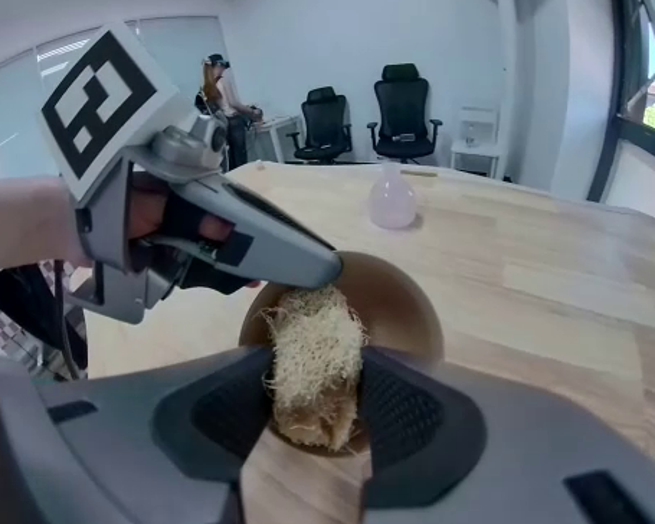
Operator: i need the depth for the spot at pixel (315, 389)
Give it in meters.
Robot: Its depth is about 0.082m.
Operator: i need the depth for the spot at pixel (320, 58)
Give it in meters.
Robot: Its depth is about 1.789m.
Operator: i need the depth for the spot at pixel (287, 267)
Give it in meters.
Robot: Its depth is about 0.113m.
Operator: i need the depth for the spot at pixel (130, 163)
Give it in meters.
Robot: Its depth is about 0.061m.
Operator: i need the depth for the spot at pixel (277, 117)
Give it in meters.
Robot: Its depth is about 2.400m.
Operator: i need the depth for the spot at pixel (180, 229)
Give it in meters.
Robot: Its depth is about 0.094m.
